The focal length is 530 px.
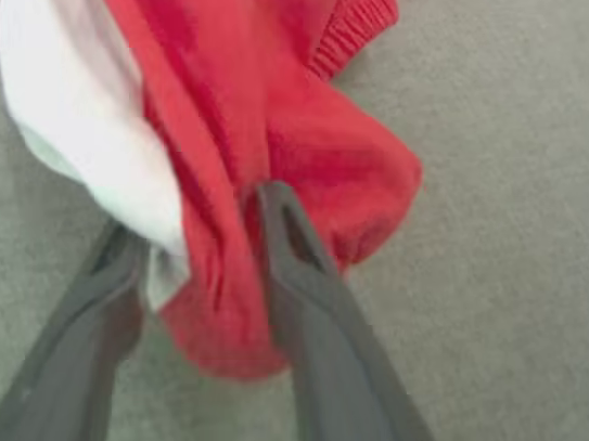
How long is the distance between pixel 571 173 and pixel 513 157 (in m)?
0.021

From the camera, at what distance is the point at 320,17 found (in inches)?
5.32

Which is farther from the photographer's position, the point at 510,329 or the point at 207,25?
the point at 510,329

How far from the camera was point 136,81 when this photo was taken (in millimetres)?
97

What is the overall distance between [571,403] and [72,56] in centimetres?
14.8

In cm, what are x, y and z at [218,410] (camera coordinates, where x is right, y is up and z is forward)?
(-1.7, -4.3, 12.4)

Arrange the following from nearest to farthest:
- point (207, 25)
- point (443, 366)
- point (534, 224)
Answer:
point (207, 25)
point (443, 366)
point (534, 224)

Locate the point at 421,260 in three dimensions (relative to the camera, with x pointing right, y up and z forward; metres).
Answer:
(0.035, -0.011, 0.160)

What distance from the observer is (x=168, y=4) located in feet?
0.322

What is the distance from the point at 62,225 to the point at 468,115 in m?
0.144

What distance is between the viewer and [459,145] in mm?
189

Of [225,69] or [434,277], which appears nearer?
[225,69]

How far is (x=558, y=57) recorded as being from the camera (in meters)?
0.235

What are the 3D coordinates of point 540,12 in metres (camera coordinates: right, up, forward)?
(0.113, 0.096, 0.255)

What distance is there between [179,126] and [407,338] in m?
0.085

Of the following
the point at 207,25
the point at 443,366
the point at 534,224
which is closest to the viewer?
the point at 207,25

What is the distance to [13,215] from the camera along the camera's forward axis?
0.126m

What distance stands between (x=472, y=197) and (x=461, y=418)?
6.8 centimetres

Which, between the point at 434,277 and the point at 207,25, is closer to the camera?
the point at 207,25

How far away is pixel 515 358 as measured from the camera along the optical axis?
0.155 m

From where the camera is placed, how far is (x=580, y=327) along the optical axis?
0.547ft

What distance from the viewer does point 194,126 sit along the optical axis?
0.321 feet

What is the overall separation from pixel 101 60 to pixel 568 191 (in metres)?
0.162
